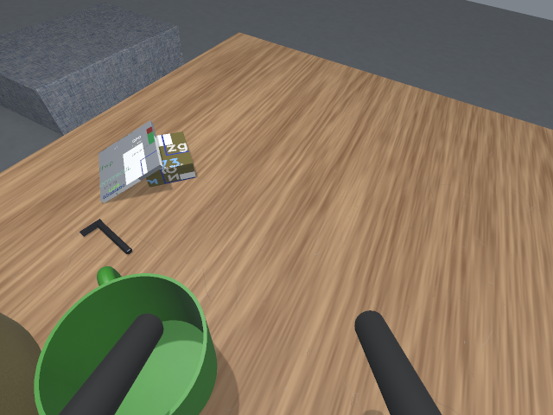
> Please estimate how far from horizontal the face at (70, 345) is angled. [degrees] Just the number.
89
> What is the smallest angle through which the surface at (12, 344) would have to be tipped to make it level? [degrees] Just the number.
89
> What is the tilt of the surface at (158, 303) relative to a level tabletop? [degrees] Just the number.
89
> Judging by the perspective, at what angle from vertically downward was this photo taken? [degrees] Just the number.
39
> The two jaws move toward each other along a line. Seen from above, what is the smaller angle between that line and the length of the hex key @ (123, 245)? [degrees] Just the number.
38
